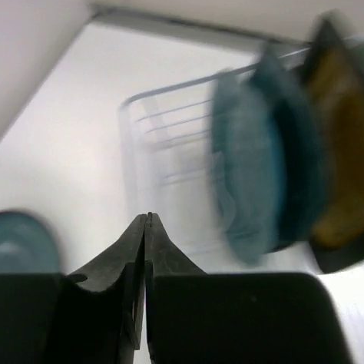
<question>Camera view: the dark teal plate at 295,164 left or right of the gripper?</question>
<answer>Pretty sure it's right.</answer>
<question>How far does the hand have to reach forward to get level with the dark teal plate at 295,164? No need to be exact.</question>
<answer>Around 7 centimeters forward.</answer>
